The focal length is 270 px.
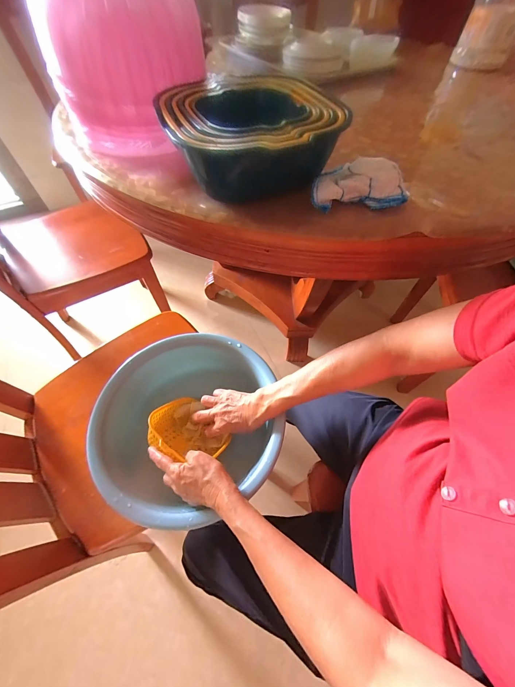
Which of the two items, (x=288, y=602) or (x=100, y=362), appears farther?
(x=100, y=362)

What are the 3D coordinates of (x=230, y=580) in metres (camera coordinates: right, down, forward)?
(-0.044, 0.385, 0.434)

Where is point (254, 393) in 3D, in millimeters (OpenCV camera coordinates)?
(-5, 86, 456)

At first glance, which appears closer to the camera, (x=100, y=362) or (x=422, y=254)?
(x=422, y=254)

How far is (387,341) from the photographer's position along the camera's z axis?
0.336 m

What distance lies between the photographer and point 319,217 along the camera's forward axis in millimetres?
373

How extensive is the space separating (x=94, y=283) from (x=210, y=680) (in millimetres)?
1115

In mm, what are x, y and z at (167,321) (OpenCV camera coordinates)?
(-235, -59, 689)

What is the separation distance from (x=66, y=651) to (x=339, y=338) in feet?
5.169

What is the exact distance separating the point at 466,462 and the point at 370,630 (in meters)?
0.168

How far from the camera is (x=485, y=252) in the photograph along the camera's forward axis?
0.391m

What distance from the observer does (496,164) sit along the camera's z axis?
0.451m

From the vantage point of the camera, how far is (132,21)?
0.341 meters

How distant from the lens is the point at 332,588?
252 mm

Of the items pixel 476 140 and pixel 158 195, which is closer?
pixel 158 195

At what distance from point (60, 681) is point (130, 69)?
1287mm

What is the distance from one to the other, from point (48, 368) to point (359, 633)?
182.2 centimetres

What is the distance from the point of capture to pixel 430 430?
1.067ft

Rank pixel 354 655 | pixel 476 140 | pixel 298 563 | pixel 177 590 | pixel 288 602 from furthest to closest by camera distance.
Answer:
pixel 177 590 > pixel 476 140 > pixel 298 563 > pixel 288 602 > pixel 354 655

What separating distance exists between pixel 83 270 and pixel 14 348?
0.967 m

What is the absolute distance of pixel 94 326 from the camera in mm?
1417

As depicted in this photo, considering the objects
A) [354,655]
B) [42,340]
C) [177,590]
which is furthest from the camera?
[42,340]

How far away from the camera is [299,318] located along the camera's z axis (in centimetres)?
101.1
